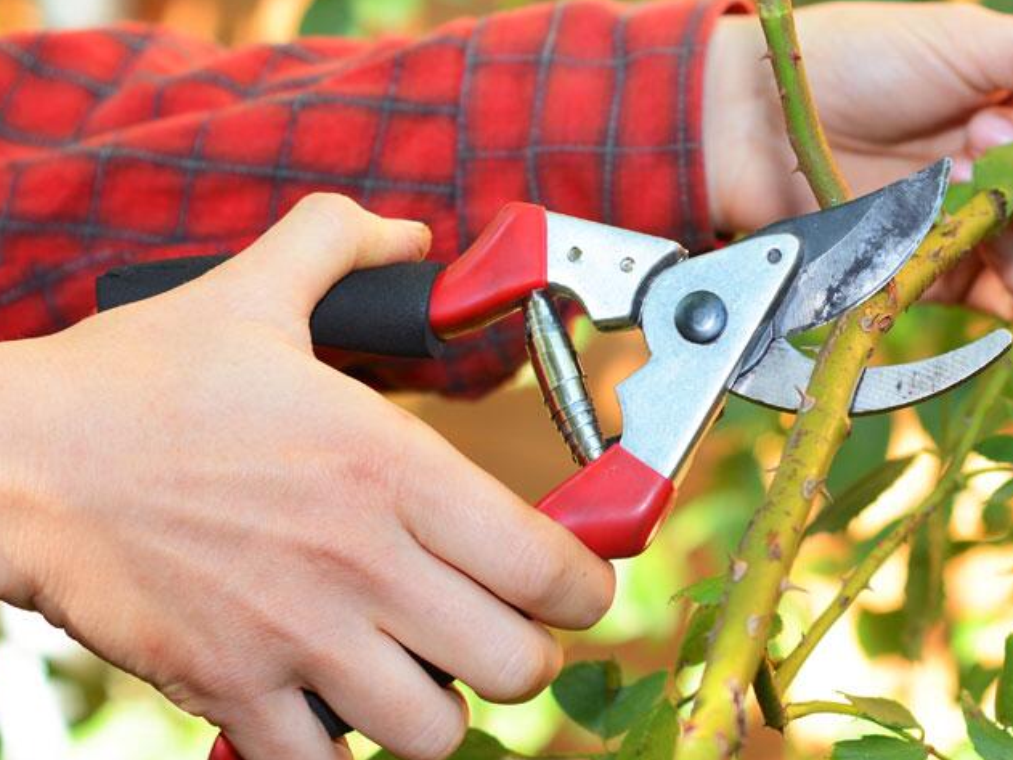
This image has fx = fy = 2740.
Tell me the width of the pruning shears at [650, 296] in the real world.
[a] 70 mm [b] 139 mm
a

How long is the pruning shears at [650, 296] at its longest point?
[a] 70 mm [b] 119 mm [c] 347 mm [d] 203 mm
d

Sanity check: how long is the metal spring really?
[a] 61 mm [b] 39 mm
b

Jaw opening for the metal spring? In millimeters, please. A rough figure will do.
10 mm

